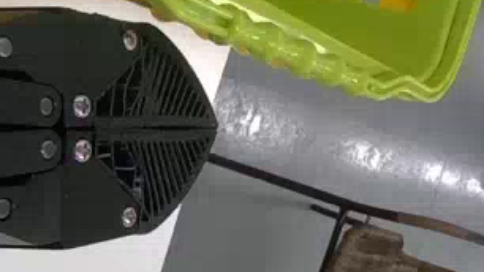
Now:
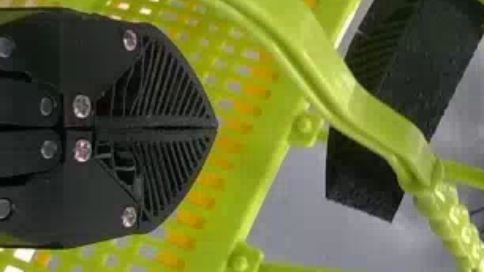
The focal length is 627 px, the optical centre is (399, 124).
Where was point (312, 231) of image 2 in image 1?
hidden
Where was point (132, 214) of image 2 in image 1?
on the gripper
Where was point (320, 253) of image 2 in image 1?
hidden
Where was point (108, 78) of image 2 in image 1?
on the gripper
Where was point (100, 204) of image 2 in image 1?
on the gripper
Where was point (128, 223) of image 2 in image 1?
on the gripper
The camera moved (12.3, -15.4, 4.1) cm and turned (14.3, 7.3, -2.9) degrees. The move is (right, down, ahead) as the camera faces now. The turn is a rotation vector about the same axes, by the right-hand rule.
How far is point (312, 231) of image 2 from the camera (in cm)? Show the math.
In image 1: hidden, so can't triangulate
Depth ≈ 241.6 cm
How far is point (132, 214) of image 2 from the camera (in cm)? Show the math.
In image 1: it moves with the camera, so can't triangulate
Depth ≈ 19.3 cm
